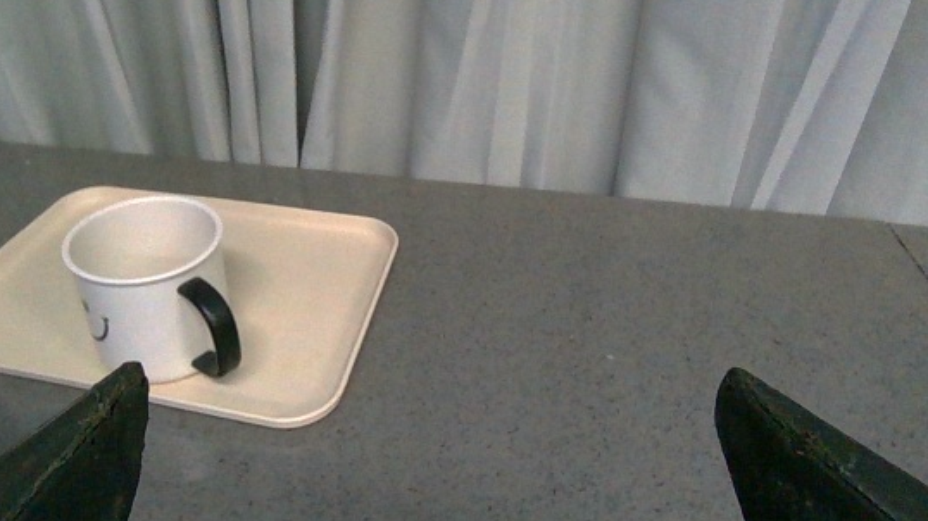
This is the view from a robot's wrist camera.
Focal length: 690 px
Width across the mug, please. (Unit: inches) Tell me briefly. Edge to edge, the mug spans 3.3 inches.
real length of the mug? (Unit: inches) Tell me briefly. The true length of the mug, not its pixel size, is 4.7 inches.
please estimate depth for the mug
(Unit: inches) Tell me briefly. The mug sits 18.0 inches from the camera.
